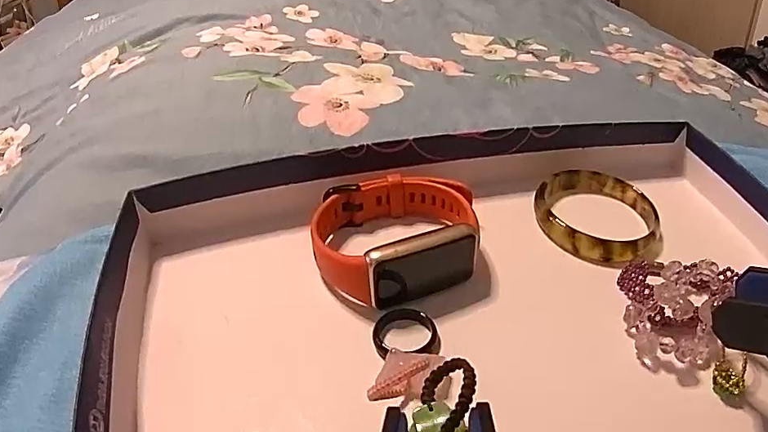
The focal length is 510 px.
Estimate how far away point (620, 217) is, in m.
0.233
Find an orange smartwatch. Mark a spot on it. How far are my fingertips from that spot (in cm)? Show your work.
Where the fingertips would meet: at (433, 423), depth ≈ 13.1 cm
Orange smartwatch: at (421, 264), depth ≈ 17.9 cm
Forward = object depth − fingertip depth = 17.9 − 13.1 = 4.8 cm
Right of the fingertips ≈ -0.4 cm
Down from the fingertips ≈ -4.4 cm
Total distance = √(forward² + right² + down²) = √(4.8² + (-0.4)² + (-4.4)²) = 6.5 cm
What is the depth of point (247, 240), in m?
0.209
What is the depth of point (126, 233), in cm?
17.5
